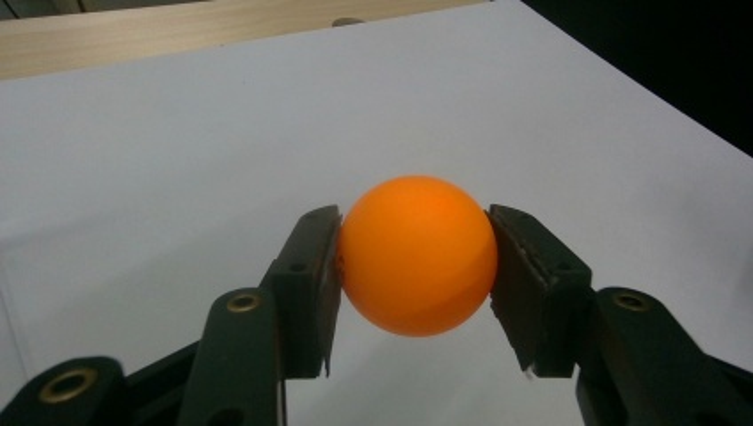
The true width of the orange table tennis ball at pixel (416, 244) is 3 cm.
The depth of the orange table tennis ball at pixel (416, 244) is 7 cm.
